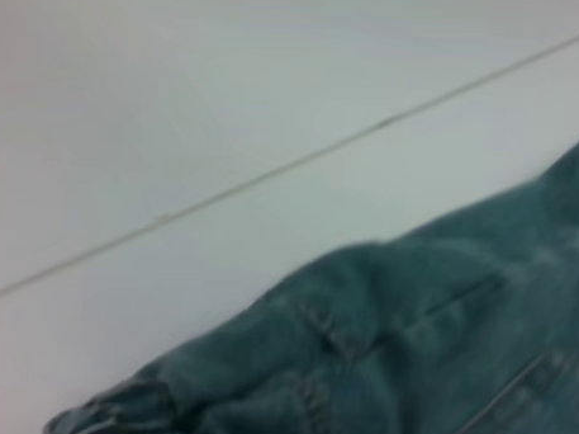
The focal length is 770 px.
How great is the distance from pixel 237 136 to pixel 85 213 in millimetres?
117

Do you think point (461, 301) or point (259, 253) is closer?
point (461, 301)

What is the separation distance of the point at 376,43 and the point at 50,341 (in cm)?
37.5

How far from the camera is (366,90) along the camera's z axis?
54.1 cm

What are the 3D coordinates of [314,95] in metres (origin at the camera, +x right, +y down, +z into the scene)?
(0.017, -0.083, 0.531)

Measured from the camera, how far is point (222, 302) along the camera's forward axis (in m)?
0.359

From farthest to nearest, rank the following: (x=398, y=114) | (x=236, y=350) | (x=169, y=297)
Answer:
(x=398, y=114) → (x=169, y=297) → (x=236, y=350)

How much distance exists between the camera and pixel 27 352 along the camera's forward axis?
12.83 inches

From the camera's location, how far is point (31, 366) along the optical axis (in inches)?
12.58

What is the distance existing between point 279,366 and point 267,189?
173mm

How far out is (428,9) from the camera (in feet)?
2.198

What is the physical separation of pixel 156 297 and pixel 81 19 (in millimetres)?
333

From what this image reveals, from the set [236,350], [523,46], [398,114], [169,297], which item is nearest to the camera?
[236,350]

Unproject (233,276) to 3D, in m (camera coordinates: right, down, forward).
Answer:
(-0.027, 0.029, 0.374)

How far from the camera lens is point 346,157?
46.9 centimetres

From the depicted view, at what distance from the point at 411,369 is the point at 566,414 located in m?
0.066

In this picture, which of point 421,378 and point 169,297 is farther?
point 169,297

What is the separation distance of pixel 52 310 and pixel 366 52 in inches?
13.40

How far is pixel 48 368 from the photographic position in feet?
1.047

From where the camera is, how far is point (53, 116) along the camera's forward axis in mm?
485

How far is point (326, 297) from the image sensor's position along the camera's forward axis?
0.295 metres

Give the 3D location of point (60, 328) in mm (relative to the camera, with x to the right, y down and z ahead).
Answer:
(-101, 49, 338)

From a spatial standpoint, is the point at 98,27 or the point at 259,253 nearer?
the point at 259,253
